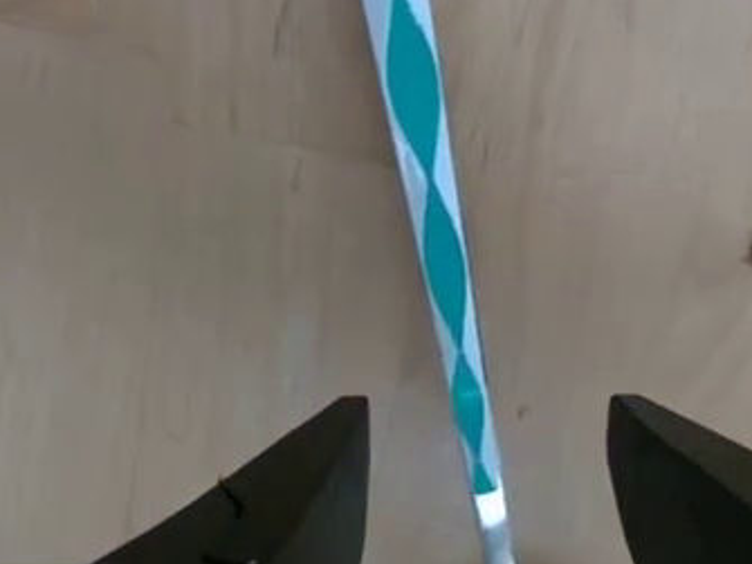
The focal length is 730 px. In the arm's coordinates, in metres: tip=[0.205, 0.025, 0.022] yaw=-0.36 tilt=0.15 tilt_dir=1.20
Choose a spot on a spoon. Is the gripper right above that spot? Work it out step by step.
Spoon: pixel (436, 228)
Going straight down, the gripper lands at: (479, 390)
Offset right in the picture ~ -0.007 m
Offset up in the picture ~ 0.027 m
Picture right, in the arm's axes = (cos(yaw), sin(yaw)) = (cos(-0.36), sin(-0.36)) = (0.936, -0.352)
Picture up, in the arm's axes = (-sin(yaw), cos(yaw)) = (0.352, 0.936)
Move = offset right * picture right + offset up * picture up = -0.007 * (0.936, -0.352) + 0.027 * (0.352, 0.936) = (0.003, 0.028) m
New position = tip + move = (0.205, 0.025) + (0.003, 0.028) = (0.208, 0.053) m
Distance to move = sqrt(0.003**2 + 0.028**2) = 0.028 m
Lined up (within 0.02 m)? 0.028 >= 0.02, so no
